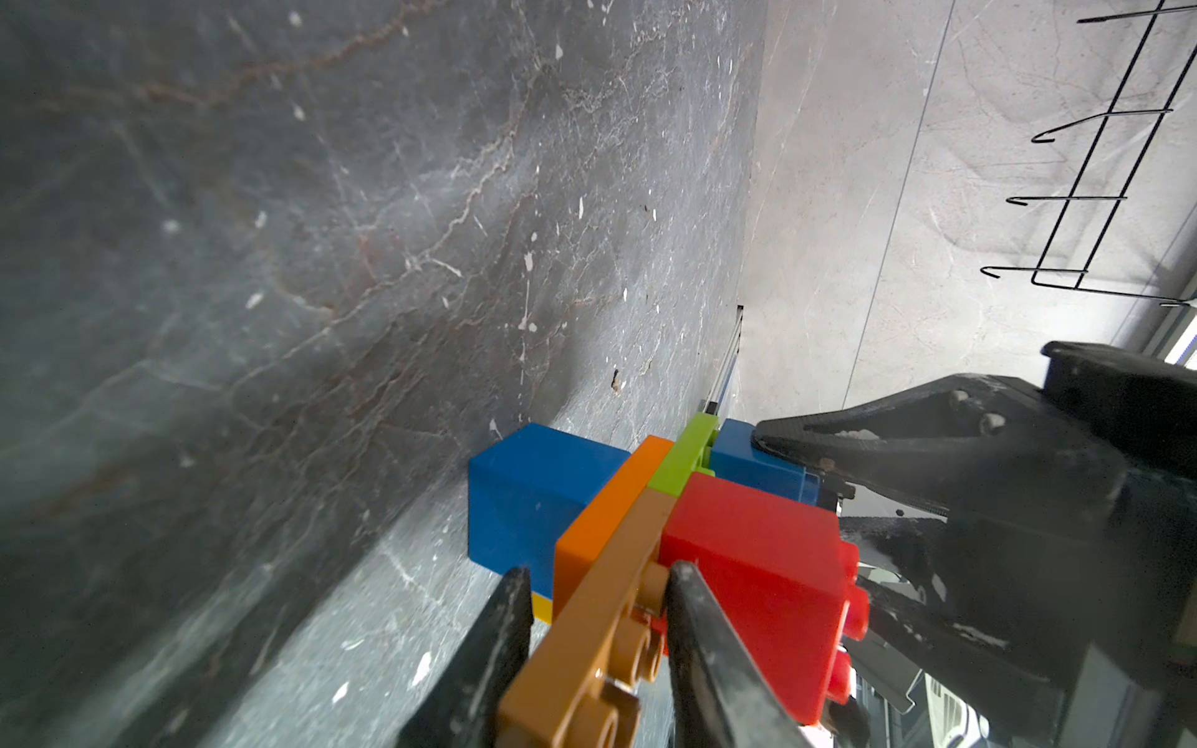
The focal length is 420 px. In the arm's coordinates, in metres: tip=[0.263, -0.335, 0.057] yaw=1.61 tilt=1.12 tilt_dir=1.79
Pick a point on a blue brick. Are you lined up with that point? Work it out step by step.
Blue brick: at (542, 474)
Where the gripper would land if lowered straight down: (447, 531)
Gap right in the picture: about 0.018 m
Gap up in the picture: about 0.013 m
Picture right, in the arm's axes = (cos(yaw), sin(yaw)) = (cos(1.61), sin(1.61)) = (-0.039, 0.999)
Picture up, in the arm's axes = (-sin(yaw), cos(yaw)) = (-0.999, -0.039)
Move = gap right * picture right + gap up * picture up = 0.018 * (-0.039, 0.999) + 0.013 * (-0.999, -0.039) = (-0.014, 0.017) m
Goal = tip + move = (0.263, -0.335) + (-0.014, 0.017) = (0.249, -0.318) m
Distance to move = sqrt((-0.014)^2 + 0.017^2) = 0.022 m
Lined up (within 0.02 m)? 0.022 >= 0.02, so no
